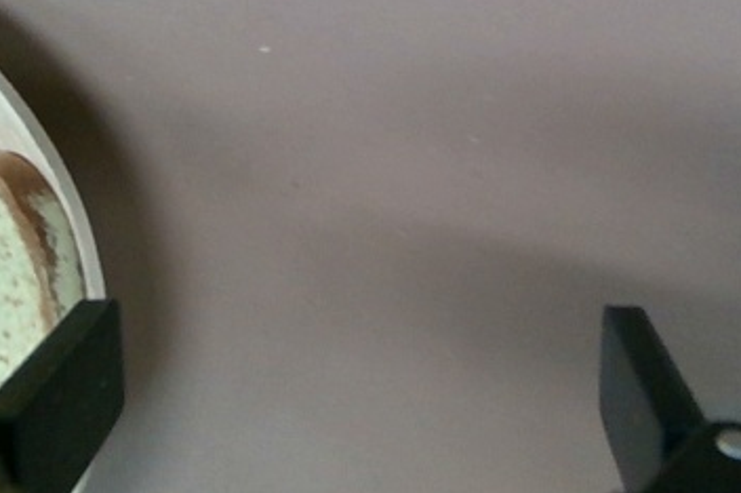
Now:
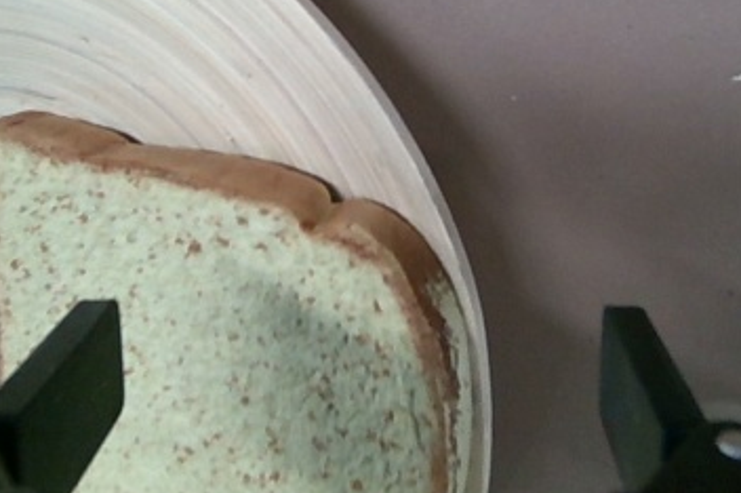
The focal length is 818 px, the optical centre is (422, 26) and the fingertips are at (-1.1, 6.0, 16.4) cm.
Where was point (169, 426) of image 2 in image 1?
out of view
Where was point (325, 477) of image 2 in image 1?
out of view
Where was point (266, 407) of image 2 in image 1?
out of view
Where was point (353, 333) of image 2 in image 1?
out of view
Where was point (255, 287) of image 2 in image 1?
out of view
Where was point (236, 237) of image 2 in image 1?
out of view
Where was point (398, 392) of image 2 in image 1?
[17, 266]
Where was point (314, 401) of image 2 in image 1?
out of view
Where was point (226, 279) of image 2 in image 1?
out of view
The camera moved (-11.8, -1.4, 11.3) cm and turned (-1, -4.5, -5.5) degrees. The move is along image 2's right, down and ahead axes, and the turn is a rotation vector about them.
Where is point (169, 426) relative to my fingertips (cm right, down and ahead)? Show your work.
In image 1: out of view, so can't triangulate
Depth ≈ 20.6 cm
Right of the camera ≈ -6.5 cm
Down from the camera ≈ 10.2 cm
Offset = (right, down, depth) - fingertips = (-6.5, 10.2, 20.6) - (-1.1, 6.0, 16.4) = (-5.4, 4.2, 4.2) cm
If I closed now, would that point be between the fingertips? no
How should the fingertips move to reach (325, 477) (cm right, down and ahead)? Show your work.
In image 1: out of view, so can't triangulate
Depth ≈ 18.7 cm
Right of the camera = (x - centre x) × depth / focal length = (325 - 422) × 18.7 / 818 = -2.2 cm
Down from the camera = (y - centre y) × depth / focal length = (477 - 26) × 18.7 / 818 = 10.3 cm
Offset = (right, down, depth) - fingertips = (-2.2, 10.3, 18.7) - (-1.1, 6.0, 16.4) = (-1.1, 4.3, 2.3) cm
If I closed now, would that point be between the fingertips? no
